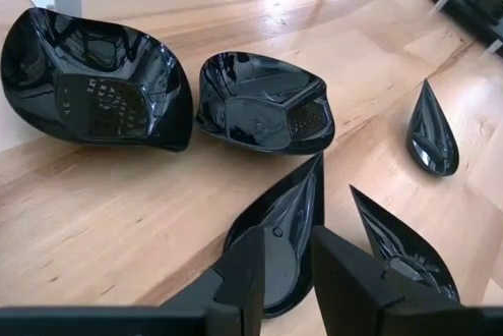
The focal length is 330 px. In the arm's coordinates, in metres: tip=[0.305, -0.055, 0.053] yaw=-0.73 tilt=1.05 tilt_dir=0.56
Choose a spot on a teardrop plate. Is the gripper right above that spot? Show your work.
Teardrop plate: pixel (281, 239)
Spot straight below the gripper: (225, 298)
Gap right in the picture ≈ 0.026 m
Gap up in the picture ≈ 0.030 m
Picture right, in the arm's axes = (cos(yaw), sin(yaw)) = (cos(-0.73), sin(-0.73)) = (0.745, -0.667)
Picture up, in the arm's axes = (-sin(yaw), cos(yaw)) = (0.667, 0.745)
Move = gap right · picture right + gap up · picture up = 0.026 · (0.745, -0.667) + 0.030 · (0.667, 0.745) = (0.039, 0.005) m
Target = tip + move = (0.305, -0.055) + (0.039, 0.005) = (0.344, -0.050) m
Distance to move = √(0.039² + 0.005²) = 0.039 m
Lined up (within 0.02 m)? 0.039 ≥ 0.02, so no
